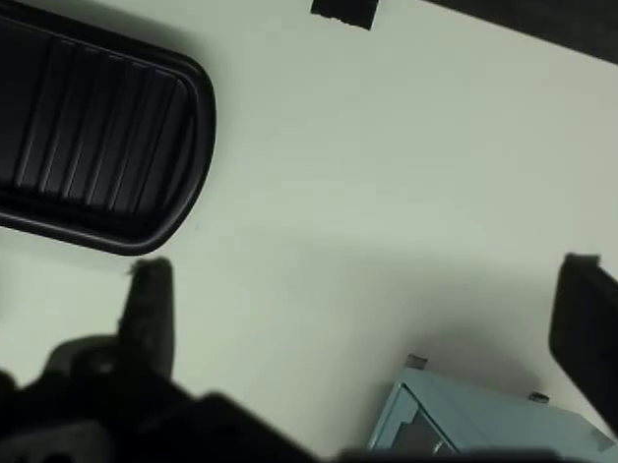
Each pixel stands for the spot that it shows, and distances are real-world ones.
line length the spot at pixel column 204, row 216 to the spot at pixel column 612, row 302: 43.4 centimeters.
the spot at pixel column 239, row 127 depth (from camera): 54.3 centimeters.
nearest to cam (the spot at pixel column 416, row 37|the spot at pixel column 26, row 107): The spot at pixel column 26, row 107.
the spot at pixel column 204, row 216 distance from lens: 55.7 centimeters.
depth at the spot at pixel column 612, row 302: 14.6 centimeters.
